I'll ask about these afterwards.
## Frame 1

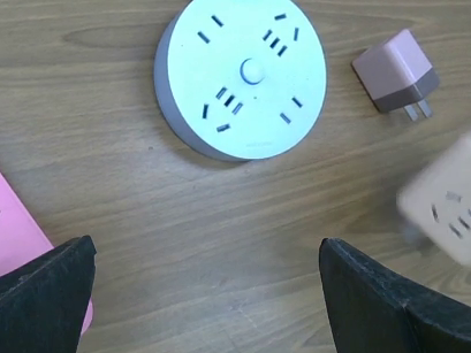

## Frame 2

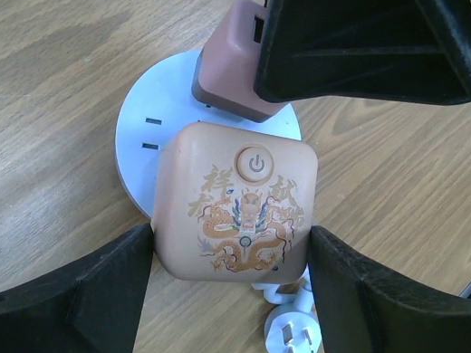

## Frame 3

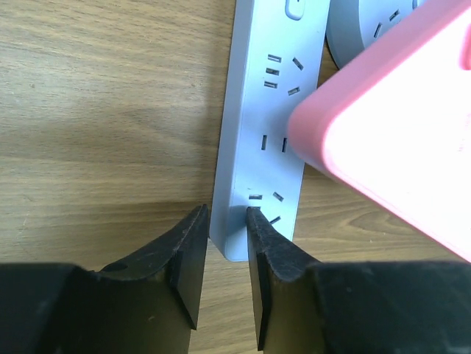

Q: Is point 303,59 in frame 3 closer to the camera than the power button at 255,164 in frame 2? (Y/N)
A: N.
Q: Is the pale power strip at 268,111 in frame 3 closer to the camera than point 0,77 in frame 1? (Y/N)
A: Y.
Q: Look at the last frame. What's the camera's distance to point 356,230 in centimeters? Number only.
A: 23.0
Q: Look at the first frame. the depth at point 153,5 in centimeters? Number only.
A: 27.1
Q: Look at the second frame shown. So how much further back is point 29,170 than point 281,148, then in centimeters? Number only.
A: 5.3
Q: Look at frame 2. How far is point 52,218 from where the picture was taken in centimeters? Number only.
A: 18.8
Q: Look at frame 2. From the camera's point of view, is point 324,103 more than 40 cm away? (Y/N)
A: N.
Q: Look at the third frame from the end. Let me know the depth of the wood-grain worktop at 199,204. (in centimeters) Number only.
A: 27.2
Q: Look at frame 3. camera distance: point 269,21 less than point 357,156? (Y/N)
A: N.
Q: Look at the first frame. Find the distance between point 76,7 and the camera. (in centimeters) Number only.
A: 25.3
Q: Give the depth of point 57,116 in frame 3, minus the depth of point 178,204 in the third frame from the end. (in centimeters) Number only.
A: -13.8
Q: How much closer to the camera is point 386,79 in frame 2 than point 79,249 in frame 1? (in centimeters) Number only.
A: 2.6
